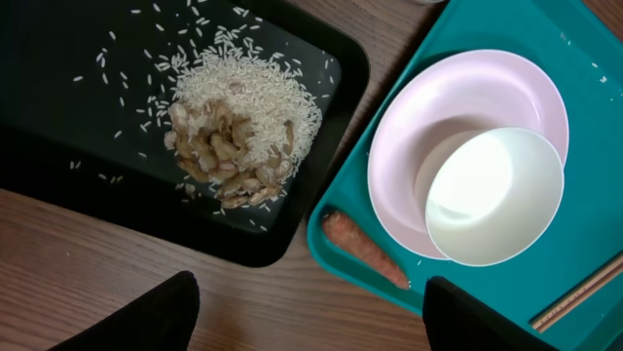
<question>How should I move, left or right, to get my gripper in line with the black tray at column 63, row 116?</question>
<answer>Left.</answer>
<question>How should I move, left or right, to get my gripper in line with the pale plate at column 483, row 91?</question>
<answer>Right.</answer>
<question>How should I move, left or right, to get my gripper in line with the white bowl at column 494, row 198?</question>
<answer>Right.</answer>
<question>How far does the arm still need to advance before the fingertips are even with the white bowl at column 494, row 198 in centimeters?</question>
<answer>18.7 centimetres.</answer>
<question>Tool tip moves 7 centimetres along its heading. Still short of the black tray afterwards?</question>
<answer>Yes.</answer>
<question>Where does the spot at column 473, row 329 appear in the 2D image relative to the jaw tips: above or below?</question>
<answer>Below.</answer>
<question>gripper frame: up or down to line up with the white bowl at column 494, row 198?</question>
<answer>Down.</answer>
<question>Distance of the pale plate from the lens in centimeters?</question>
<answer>26.7 centimetres.</answer>
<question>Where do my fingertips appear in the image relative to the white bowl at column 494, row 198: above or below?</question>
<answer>Below.</answer>
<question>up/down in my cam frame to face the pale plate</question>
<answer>Up.</answer>
